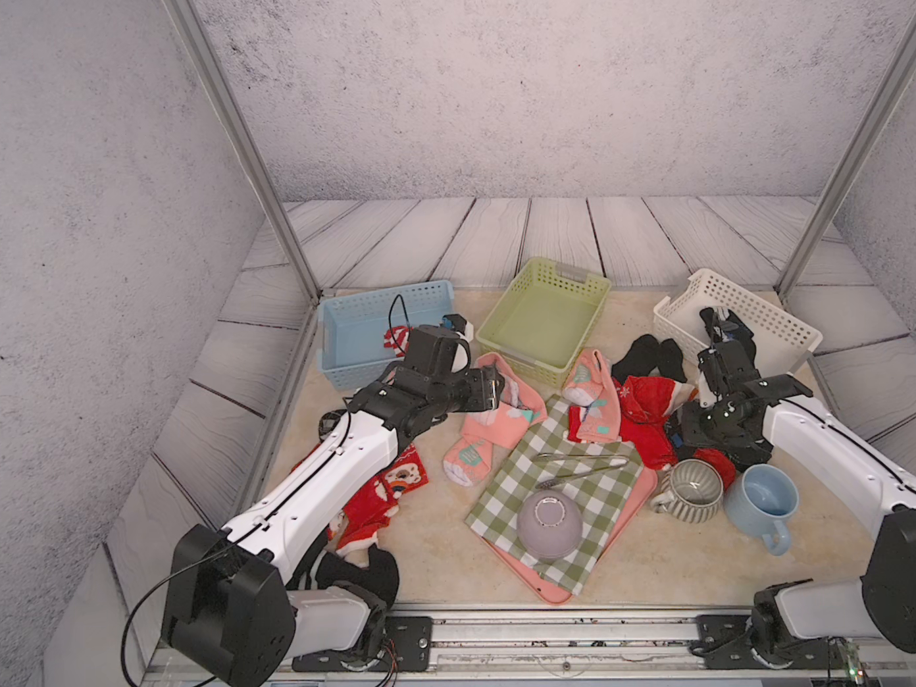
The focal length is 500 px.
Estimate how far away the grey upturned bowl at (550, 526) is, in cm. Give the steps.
Edges: (526, 501), (575, 550)
True span ≈ 11.0 cm
Span in pixels = √((575 − 526)² + (550 − 501)²) = 69 px
Depth = focal length × true span / span in pixels = 500 × 11.0 / 69 = 79.7 cm
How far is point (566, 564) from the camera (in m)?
0.812
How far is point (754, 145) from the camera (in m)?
0.989
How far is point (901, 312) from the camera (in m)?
0.895
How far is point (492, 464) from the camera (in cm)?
93.2
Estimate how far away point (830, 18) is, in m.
0.821
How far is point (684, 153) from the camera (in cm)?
100.8
